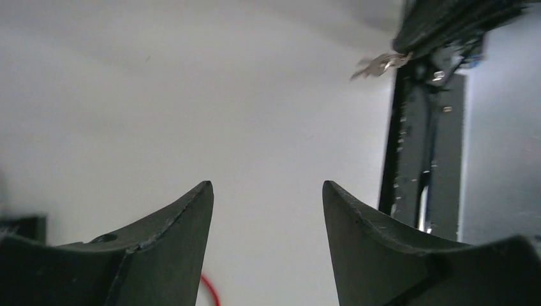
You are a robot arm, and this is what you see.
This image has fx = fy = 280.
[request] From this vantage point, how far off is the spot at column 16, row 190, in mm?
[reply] 270 mm
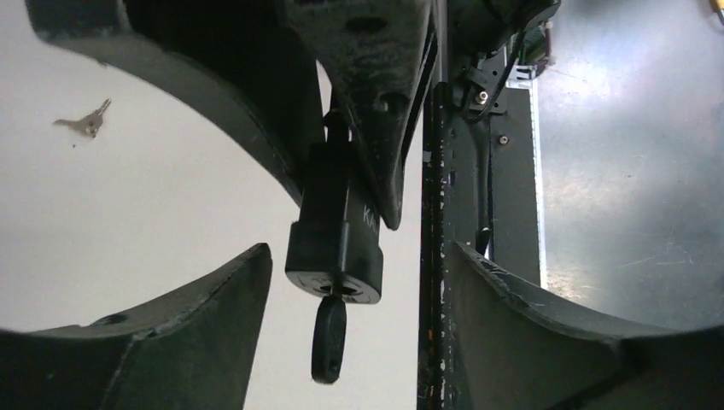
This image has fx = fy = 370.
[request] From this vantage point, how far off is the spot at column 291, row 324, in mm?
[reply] 347 mm
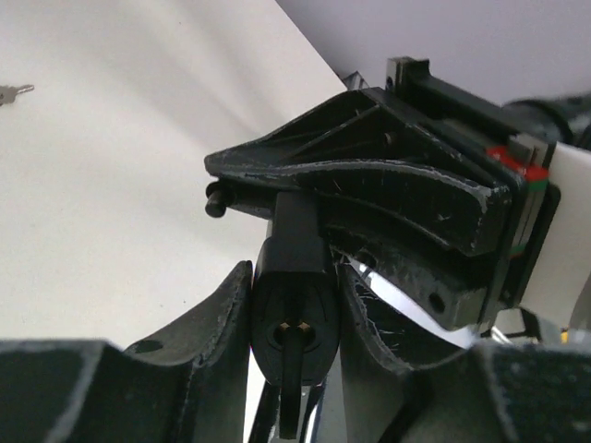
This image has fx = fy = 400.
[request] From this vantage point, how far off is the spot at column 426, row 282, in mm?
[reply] 146 mm
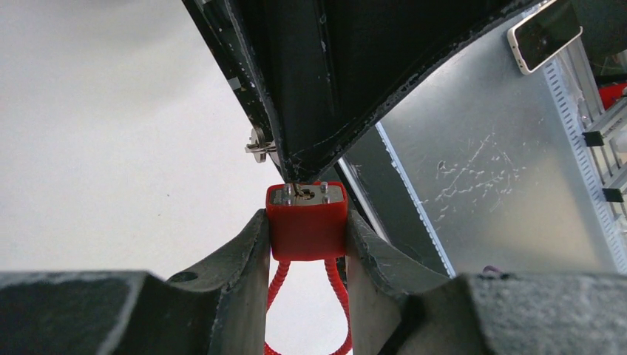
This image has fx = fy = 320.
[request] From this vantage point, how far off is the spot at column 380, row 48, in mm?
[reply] 84 mm
